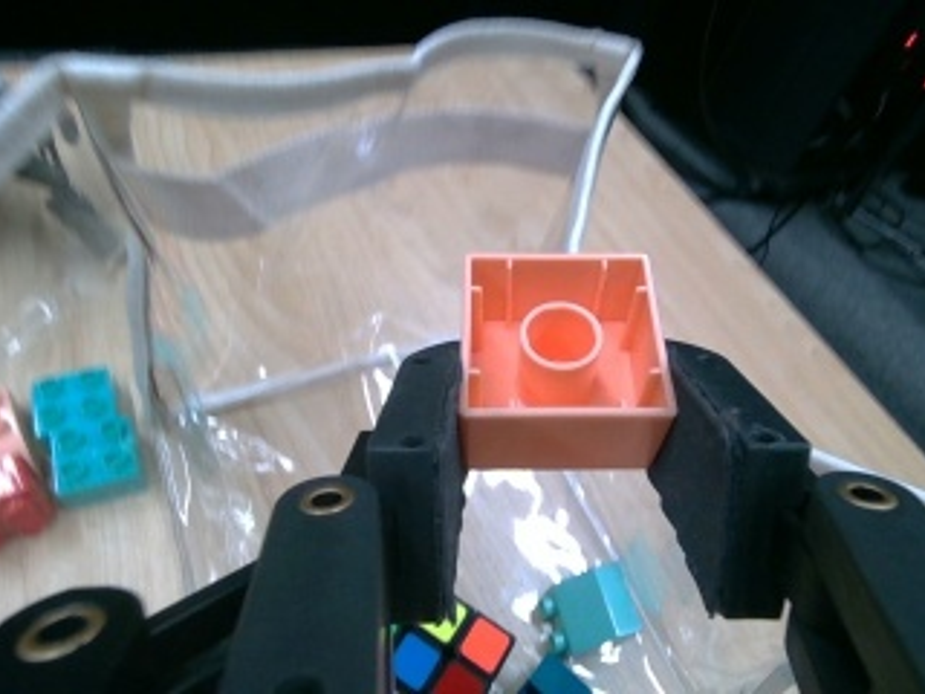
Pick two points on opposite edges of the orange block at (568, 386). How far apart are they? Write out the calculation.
Physical span ≈ 3.4 cm
Edge pixels: (568, 255), (568, 467)
Span in pixels = 467 - 255 = 212 px
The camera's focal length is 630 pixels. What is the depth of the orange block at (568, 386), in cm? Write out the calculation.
Distance = focal length · physical span / span in pixels = 630 · 3.4 / 212 = 10.1 cm
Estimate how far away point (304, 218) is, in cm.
41.4
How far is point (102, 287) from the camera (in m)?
0.351
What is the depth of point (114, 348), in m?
0.330
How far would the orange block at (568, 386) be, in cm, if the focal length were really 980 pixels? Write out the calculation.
Distance = focal length · physical span / span in pixels = 980 · 3.4 / 212 = 15.7 cm
